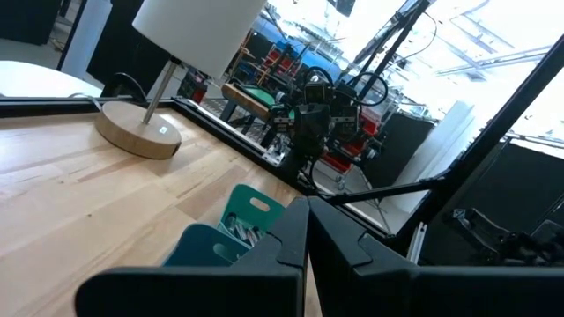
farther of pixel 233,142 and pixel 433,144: pixel 433,144
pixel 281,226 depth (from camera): 0.08 m
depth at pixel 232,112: 1.88 m
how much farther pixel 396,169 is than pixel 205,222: 3.13 m
